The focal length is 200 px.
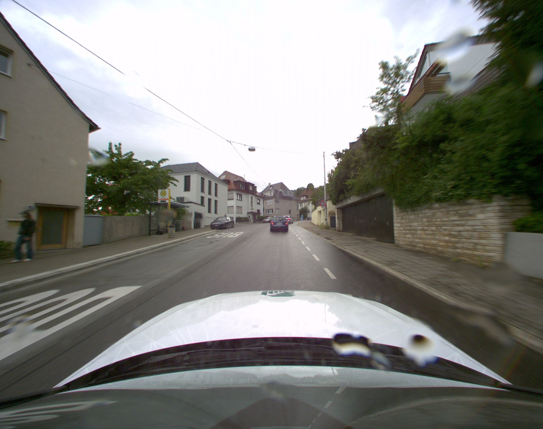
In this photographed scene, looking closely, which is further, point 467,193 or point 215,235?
point 215,235

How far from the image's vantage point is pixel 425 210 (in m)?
7.29

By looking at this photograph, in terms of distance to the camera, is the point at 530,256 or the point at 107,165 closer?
the point at 530,256

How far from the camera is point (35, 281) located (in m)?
5.02

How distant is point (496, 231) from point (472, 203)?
35.4 inches

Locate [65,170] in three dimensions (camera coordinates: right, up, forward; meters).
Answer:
(-10.82, 2.16, 10.48)

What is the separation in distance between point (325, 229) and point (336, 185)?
5.34 metres

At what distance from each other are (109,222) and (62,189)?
9.92 feet

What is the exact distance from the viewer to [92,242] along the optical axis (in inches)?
464

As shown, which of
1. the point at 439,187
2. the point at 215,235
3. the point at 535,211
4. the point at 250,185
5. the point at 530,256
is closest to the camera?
the point at 530,256

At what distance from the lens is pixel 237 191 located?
47.2 metres

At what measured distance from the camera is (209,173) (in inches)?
1392

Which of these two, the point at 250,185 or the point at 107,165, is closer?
the point at 107,165

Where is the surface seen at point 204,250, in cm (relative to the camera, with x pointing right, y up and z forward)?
(-321, -166, 927)

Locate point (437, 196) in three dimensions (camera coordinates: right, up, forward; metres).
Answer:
(5.18, 0.52, 6.50)

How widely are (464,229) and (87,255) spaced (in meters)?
13.1

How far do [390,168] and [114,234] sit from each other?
16.3 meters

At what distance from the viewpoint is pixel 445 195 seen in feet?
20.2

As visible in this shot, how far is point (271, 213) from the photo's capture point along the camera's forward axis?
64684mm

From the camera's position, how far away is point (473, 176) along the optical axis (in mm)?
5393

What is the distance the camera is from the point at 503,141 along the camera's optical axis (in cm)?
460

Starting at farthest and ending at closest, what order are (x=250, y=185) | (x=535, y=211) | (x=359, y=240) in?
1. (x=250, y=185)
2. (x=359, y=240)
3. (x=535, y=211)

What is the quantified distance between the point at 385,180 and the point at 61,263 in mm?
12356
